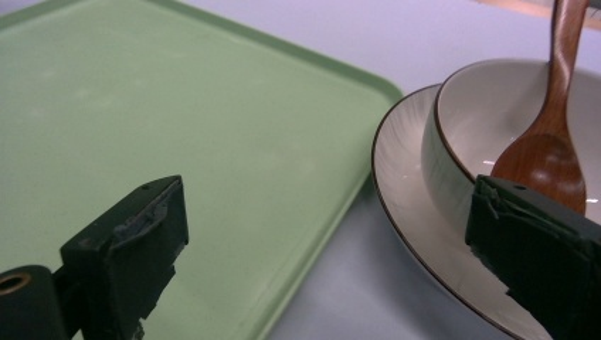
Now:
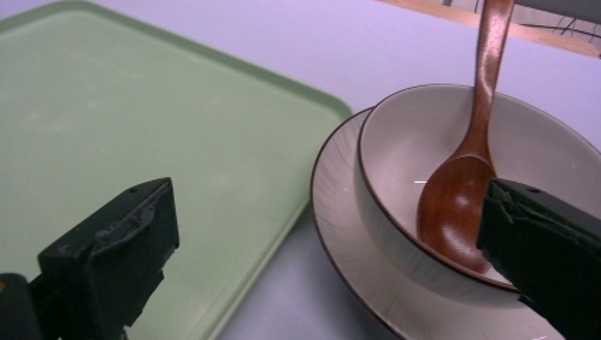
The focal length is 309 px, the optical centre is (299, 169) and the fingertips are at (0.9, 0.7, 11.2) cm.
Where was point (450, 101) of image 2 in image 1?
[521, 76]
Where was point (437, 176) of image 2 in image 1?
[508, 153]
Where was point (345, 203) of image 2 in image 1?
[404, 184]
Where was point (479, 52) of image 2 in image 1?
[554, 26]
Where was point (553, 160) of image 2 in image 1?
out of view
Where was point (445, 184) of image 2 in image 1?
[517, 162]
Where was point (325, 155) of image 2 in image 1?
[382, 133]
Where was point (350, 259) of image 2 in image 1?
[416, 238]
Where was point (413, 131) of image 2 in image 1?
[479, 108]
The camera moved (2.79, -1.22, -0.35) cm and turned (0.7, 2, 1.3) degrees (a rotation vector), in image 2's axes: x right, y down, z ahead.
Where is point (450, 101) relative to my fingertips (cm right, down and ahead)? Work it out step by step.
Same point in image 1: (521, 76)
Lens distortion: small
Corrected for the turn = (521, 76) rotated by (-0.7, -2, -1.3) degrees = (502, 78)
Shift in x = 502 - 450 = 52 px
Pixels from centre = 502 - 299 = 203 px
Depth = (focal length * move right - pixels from centre * move ahead) / shift = (309 * 2.79 - 203 * (-0.35)) / 52 = (862.11 - (-71.05)) / 52 = 933.16 / 52 = 17.9 cm
Right of the camera = (x - centre x) * depth / focal length = (450 - 299) * 17.9 / 309 = 8.7 cm
Down from the camera = (y - centre y) * depth / focal length = (101 - 169) * 17.9 / 309 = -3.9 cm
From the fingertips = (right, down, depth) - fingertips = (8.7, -3.9, 17.9) - (0.9, 0.7, 11.2) = (7.8, -4.6, 6.7) cm
Between the fingers? no
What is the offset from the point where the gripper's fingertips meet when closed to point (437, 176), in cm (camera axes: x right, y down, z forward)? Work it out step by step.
Same point in image 1: (508, 153)
Lens distortion: small
Corrected for the turn = (508, 153) rotated by (-0.7, -2, -1.3) degrees = (492, 153)
Shift in x = 492 - 437 = 55 px
Pixels from centre = 492 - 299 = 193 px
Depth = (focal length * move right - pixels from centre * move ahead) / shift = (309 * 2.79 - 193 * (-0.35)) / 55 = (862.11 - (-67.55)) / 55 = 929.66 / 55 = 16.9 cm
Right of the camera = (x - centre x) * depth / focal length = (437 - 299) * 16.9 / 309 = 7.5 cm
Down from the camera = (y - centre y) * depth / focal length = (176 - 169) * 16.9 / 309 = 0.4 cm
From the fingertips = (right, down, depth) - fingertips = (7.5, 0.4, 16.9) - (0.9, 0.7, 11.2) = (6.6, -0.3, 5.7) cm
Between the fingers? no
